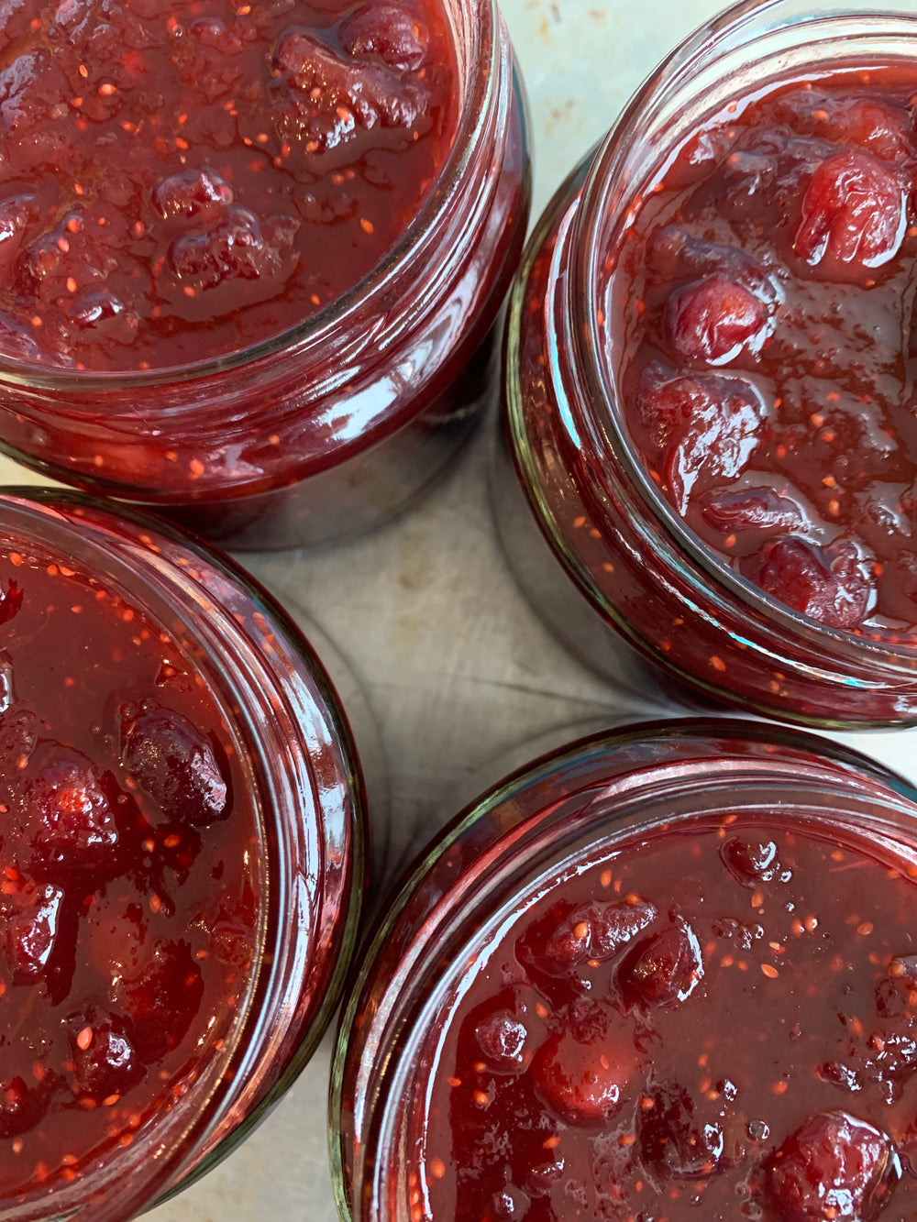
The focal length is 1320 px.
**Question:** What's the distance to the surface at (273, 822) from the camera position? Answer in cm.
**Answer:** Approx. 13.8 centimeters.

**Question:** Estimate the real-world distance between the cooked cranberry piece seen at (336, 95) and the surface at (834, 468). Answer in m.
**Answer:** Approx. 0.065 meters.

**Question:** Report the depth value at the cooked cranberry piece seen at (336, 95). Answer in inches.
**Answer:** Approx. 5.5 inches.

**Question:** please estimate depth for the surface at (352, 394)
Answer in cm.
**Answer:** Approx. 14.7 centimeters.

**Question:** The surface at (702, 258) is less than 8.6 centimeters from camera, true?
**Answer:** No.

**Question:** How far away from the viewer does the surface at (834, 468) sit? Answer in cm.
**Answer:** Approx. 13.8 centimeters.

